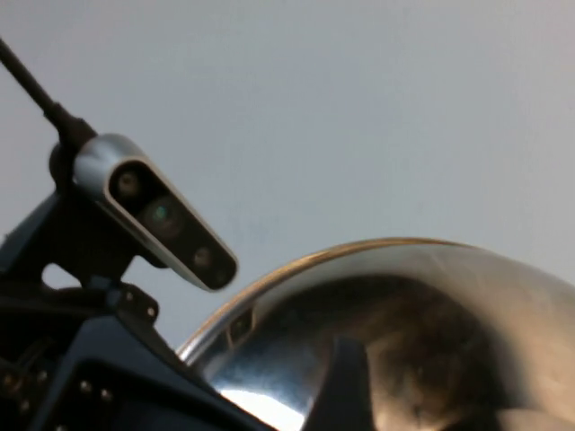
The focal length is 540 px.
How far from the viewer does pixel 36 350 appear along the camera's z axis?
0.440 ft

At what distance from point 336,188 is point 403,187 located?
0.179 feet

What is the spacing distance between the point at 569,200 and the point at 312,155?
0.206 metres

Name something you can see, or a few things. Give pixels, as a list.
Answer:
- dome (431, 323)

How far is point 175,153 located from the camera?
1.551 ft

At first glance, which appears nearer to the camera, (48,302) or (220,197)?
(48,302)

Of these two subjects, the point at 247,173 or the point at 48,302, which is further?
the point at 247,173

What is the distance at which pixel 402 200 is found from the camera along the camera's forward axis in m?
0.445

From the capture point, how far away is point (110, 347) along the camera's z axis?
0.129 m

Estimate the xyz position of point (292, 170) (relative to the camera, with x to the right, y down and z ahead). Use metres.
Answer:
(0.006, -0.048, 0.457)

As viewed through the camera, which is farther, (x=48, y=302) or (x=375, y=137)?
(x=375, y=137)

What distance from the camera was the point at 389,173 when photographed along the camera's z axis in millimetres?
444

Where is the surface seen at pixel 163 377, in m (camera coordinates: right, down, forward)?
(-0.027, 0.034, 0.123)

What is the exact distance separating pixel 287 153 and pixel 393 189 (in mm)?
93

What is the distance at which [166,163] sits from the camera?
472mm

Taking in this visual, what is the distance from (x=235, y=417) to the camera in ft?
0.381

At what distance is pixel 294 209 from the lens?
0.457 metres

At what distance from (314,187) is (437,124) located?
0.365ft
